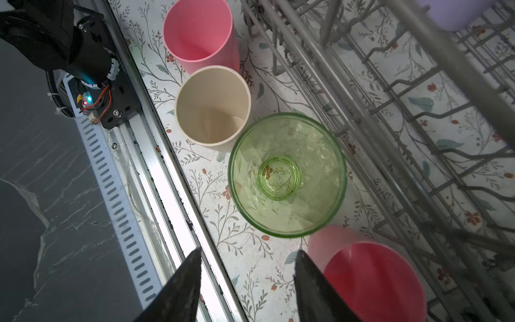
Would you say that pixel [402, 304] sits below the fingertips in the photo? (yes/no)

Yes

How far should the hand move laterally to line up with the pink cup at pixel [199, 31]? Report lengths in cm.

left 6.7

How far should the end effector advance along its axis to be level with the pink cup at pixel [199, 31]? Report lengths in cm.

21.4

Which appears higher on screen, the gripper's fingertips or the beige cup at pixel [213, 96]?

The beige cup at pixel [213, 96]

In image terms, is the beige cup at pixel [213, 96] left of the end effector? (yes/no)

Yes

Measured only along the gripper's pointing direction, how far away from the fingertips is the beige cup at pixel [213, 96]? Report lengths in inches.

6.7

